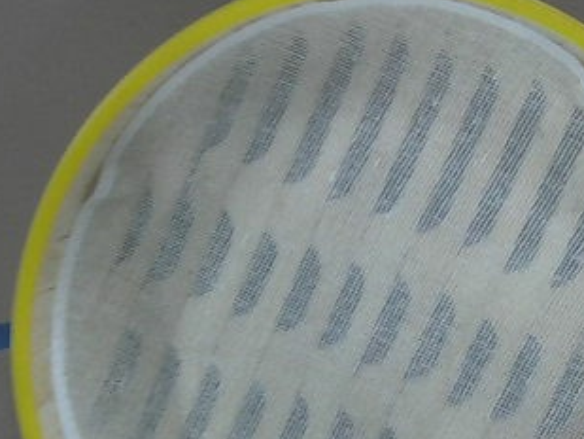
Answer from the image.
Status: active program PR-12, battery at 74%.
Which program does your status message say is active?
The active program is PR-12.
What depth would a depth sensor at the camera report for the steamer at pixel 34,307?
282 mm
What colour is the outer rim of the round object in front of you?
The outer rim is yellow.
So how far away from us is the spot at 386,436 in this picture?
300 mm
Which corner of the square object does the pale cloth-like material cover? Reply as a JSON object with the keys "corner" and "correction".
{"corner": null, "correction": "The object is round, not square, so it has no corners."}
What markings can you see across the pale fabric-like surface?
Rows of dark slanted dashes
